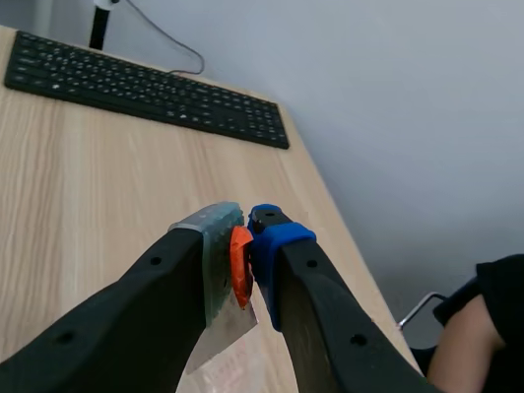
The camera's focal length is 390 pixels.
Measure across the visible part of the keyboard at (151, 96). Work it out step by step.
Physical span ≈ 41.1 cm
Endpoints: (10, 58), (286, 134)
Span in pixels = √((286 − 10)² + (134 − 58)²) = 286 px
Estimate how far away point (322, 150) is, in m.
0.804
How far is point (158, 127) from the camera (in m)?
0.557
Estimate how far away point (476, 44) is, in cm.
62.0
